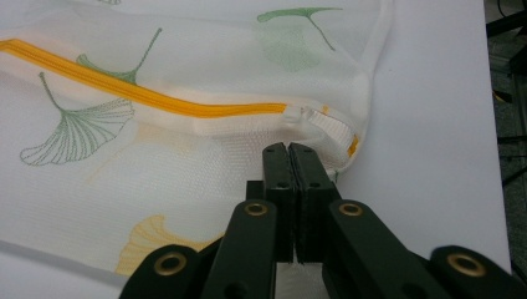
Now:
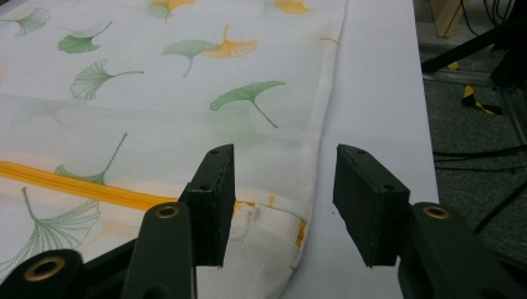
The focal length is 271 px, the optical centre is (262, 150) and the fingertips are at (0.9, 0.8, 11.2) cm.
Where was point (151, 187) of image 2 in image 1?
[190, 94]
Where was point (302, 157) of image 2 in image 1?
[357, 85]
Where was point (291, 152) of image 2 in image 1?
[346, 77]
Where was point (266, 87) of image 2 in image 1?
[322, 9]
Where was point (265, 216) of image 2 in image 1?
[318, 118]
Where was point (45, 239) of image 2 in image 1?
[75, 130]
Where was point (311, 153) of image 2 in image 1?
[366, 82]
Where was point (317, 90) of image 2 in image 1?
[377, 21]
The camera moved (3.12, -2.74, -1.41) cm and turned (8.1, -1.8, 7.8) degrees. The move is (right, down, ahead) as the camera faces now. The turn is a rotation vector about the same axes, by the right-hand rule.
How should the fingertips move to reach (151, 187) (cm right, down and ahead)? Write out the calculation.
Same point in image 1: (190, 94)
Lens distortion: small
Corrected for the turn = (190, 94) rotated by (-8.1, 1.8, -7.8) degrees = (196, 143)
Disparity in x = 196 - 151 = 45 px
Pixels from centre = 196 - 262 = -66 px
Depth = (focal length * move right - pixels from centre * move ahead) / disparity = (271 * 3.12 - (-66) * (-1.41)) / 45 = (845.52 - 93.06) / 45 = 752.46 / 45 = 16.7 cm
Right of the camera = (x - centre x) * depth / focal length = (151 - 262) * 16.7 / 271 = -6.8 cm
Down from the camera = (y - centre y) * depth / focal length = (187 - 150) * 16.7 / 271 = 2.3 cm
From the fingertips = (right, down, depth) - fingertips = (-6.8, 2.3, 16.7) - (0.9, 0.8, 11.2) = (-7.7, 1.5, 5.5) cm
Between the fingers? no
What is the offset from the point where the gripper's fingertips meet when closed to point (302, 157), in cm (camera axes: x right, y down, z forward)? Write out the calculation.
Same point in image 1: (357, 85)
Lens distortion: small
Corrected for the turn = (357, 85) rotated by (-8.1, 1.8, -7.8) degrees = (357, 111)
Disparity in x = 357 - 302 = 55 px
Pixels from centre = 357 - 262 = 95 px
Depth = (focal length * move right - pixels from centre * move ahead) / disparity = (271 * 3.12 - 95 * (-1.41)) / 55 = (845.52 - (-133.95)) / 55 = 979.47 / 55 = 17.8 cm
Right of the camera = (x - centre x) * depth / focal length = (302 - 262) * 17.8 / 271 = 2.6 cm
Down from the camera = (y - centre y) * depth / focal length = (157 - 150) * 17.8 / 271 = 0.5 cm
From the fingertips = (right, down, depth) - fingertips = (2.6, 0.5, 17.8) - (0.9, 0.8, 11.2) = (1.7, -0.3, 6.6) cm
Between the fingers? no
